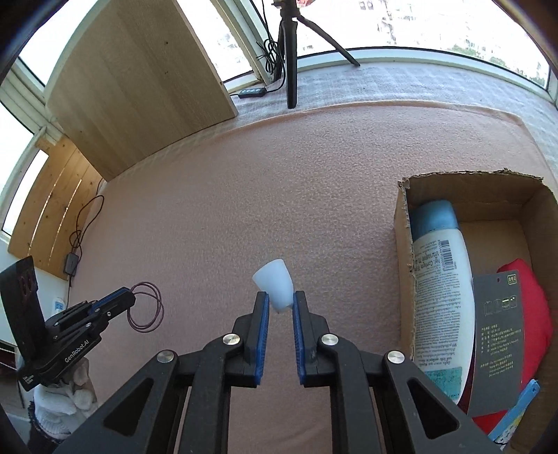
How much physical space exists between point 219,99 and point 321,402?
45.3 centimetres

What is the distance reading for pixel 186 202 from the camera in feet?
0.97

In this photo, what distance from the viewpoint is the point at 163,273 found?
259mm

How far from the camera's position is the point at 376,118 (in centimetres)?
23.0

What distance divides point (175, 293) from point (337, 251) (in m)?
0.19

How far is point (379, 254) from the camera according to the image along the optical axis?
0.566 feet

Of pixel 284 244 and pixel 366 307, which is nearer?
pixel 366 307

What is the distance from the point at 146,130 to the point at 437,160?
0.55 m

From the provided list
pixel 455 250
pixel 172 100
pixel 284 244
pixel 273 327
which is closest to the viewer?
pixel 455 250

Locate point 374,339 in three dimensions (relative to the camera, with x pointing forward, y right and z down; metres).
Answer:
(0.148, 0.075, 0.077)

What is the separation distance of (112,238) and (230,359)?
46.4 cm

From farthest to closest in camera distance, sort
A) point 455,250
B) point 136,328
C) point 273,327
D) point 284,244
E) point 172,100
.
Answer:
1. point 172,100
2. point 136,328
3. point 284,244
4. point 273,327
5. point 455,250

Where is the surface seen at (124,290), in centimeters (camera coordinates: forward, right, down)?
(17.7, -16.2, 4.9)

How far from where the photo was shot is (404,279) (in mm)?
125

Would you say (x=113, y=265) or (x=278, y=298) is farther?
(x=113, y=265)

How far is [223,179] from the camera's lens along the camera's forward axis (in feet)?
0.93

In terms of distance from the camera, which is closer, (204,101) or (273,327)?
(273,327)

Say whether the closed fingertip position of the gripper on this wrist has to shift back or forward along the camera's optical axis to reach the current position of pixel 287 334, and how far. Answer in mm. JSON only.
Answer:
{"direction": "forward", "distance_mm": 46}

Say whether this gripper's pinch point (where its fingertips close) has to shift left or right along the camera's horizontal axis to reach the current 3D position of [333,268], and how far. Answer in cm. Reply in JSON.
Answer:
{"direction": "right", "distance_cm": 4.5}

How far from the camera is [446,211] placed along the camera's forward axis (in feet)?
0.40

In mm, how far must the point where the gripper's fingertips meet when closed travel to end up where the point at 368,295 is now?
79

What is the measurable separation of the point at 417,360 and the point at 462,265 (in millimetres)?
65

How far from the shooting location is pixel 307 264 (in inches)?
7.63

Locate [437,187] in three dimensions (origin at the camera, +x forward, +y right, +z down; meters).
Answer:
(0.121, 0.113, -0.040)

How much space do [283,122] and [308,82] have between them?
13.7 cm

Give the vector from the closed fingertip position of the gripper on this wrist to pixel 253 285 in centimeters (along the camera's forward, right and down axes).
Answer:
(7.6, -2.7, 0.5)

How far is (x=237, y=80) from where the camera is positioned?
1.295 feet
